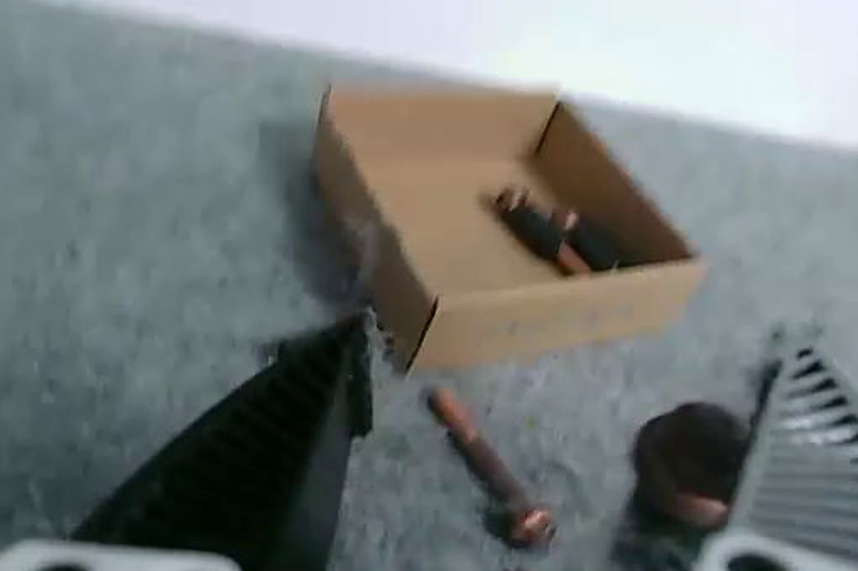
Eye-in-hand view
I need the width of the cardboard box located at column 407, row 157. 16.9 centimeters wide.
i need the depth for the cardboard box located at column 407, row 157 Roughly 45.1 centimeters.
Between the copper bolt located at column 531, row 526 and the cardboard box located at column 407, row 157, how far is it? Just about 23.0 centimeters.
